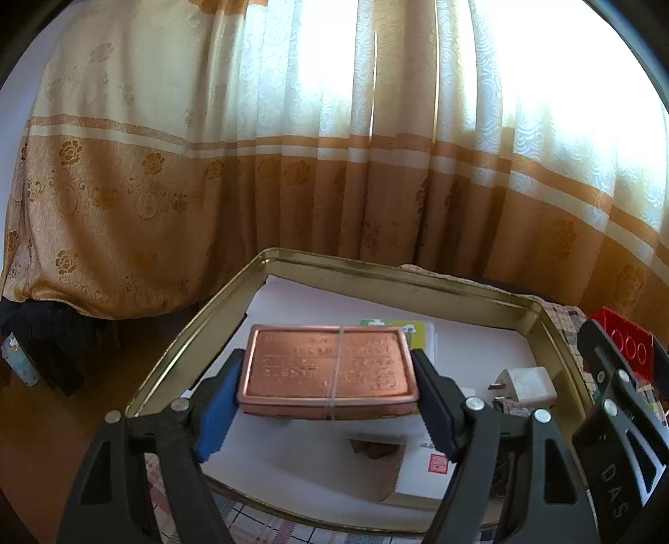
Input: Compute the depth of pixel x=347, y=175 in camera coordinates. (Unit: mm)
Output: 558 mm
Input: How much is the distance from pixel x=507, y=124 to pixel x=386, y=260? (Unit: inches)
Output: 15.7 in
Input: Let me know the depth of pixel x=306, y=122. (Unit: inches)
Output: 24.0 in
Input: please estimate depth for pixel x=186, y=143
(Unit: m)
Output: 0.732 m
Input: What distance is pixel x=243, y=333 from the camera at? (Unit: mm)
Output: 199 mm
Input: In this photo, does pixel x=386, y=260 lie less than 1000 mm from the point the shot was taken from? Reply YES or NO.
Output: YES
